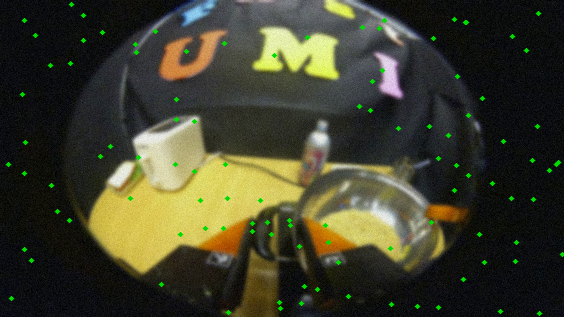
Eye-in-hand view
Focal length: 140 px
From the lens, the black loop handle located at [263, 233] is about 11.8 cm away.
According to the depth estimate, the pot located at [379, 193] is 21.2 cm from the camera.
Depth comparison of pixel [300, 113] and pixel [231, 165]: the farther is pixel [300, 113].
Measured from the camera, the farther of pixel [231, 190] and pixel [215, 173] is pixel [215, 173].
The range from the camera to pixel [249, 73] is 40.8 cm.
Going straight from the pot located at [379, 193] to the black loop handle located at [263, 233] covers 22.2 cm.
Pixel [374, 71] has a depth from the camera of 38.5 cm.
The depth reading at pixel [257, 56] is 37.3 cm.
